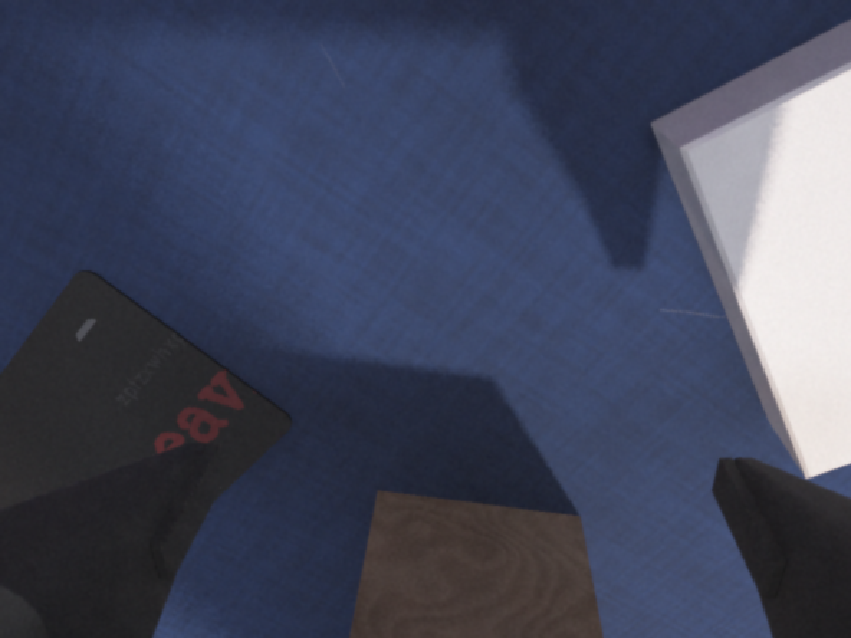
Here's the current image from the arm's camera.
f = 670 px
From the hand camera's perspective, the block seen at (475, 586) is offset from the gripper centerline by 36 mm down.
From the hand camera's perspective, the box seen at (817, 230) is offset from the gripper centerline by 40 mm up.
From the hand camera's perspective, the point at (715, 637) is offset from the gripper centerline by 82 mm down.
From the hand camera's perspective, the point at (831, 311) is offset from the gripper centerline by 26 mm up.
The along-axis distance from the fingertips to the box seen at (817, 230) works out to 9 mm.
